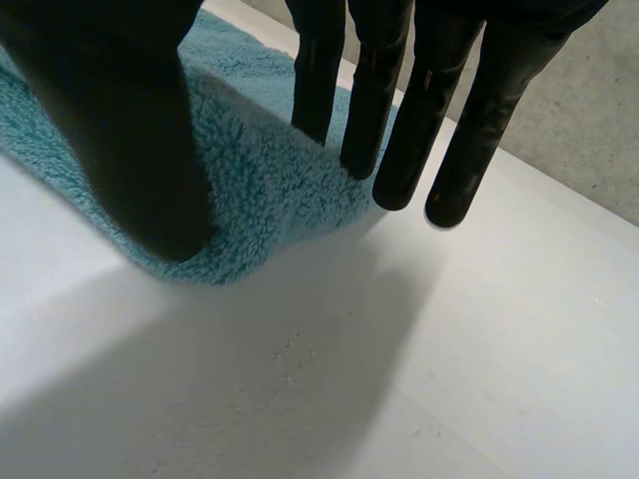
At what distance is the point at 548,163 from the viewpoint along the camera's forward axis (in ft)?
1.82

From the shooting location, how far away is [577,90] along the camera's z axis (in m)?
0.51

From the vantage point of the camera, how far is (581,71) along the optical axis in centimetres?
50.4

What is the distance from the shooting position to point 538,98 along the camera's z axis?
0.54 metres

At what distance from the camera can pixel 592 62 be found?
49.6cm

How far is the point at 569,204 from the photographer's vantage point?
49.3 cm

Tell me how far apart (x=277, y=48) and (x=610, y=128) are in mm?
471

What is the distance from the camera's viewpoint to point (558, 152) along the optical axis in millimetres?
546

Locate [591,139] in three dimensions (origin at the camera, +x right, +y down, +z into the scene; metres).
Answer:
(0.370, -0.130, 0.522)

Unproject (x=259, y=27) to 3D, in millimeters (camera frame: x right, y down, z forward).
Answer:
(-91, -334, 625)

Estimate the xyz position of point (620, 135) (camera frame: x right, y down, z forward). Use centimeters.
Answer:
(39.6, -13.2, 50.6)

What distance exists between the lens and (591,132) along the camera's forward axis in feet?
1.71

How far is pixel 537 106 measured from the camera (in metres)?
0.54
